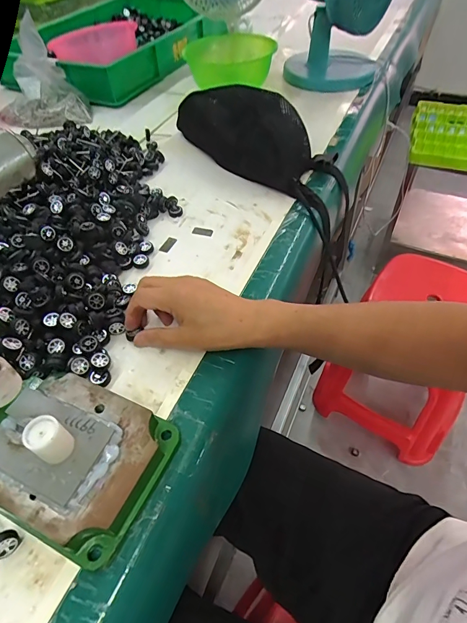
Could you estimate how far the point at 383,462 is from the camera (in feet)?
3.533

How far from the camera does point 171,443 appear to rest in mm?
321

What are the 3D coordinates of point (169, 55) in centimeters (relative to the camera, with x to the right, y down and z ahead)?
(-15.0, -59.9, 88.3)

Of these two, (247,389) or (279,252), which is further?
(279,252)

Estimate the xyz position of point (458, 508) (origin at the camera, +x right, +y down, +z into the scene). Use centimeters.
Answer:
(61.5, 53.7, 103.1)

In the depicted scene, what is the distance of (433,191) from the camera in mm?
1582

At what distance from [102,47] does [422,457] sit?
4.265 ft

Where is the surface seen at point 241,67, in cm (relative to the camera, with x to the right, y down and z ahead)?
(1.6, -50.0, 77.5)

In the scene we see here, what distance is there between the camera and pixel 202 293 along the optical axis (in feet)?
1.198

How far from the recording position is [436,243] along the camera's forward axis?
1451 mm

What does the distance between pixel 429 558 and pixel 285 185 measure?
47.8 centimetres

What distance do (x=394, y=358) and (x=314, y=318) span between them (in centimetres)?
8.0

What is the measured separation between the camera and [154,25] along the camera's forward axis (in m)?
1.116

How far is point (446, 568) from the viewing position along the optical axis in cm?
35.2

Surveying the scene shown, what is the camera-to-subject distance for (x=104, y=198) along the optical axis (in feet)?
1.664

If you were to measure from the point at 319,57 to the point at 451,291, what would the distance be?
0.620 m

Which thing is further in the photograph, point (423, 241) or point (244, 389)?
point (423, 241)

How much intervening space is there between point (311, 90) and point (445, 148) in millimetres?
647

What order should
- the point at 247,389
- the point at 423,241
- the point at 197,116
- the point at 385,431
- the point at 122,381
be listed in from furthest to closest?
the point at 423,241
the point at 385,431
the point at 197,116
the point at 247,389
the point at 122,381

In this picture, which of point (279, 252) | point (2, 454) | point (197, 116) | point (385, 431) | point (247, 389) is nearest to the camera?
point (2, 454)

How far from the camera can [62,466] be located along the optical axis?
0.281 meters

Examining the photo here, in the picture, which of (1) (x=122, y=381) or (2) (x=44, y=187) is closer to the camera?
(1) (x=122, y=381)

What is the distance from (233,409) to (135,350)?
0.386ft
